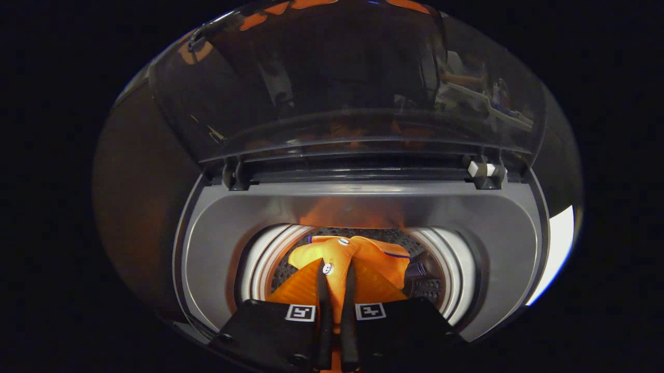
(1) If I'm looking through this camera, how far away is the surface at (465, 178)?
[A] 7.0 centimeters
[B] 11.2 centimeters
Solution: [B]
(2) Let me know the depth of the surface at (393, 177).
[A] 7.1 centimeters
[B] 12.6 centimeters
Solution: [B]
(3) Does the surface at (388, 179) fall at a range of less than 30 centimeters from the camera?
[A] No
[B] Yes
Solution: [B]
(4) Give an estimate of the distance between the surface at (393, 177) and the surface at (388, 179). Measure in centimetres.
Solution: 0.4 centimeters
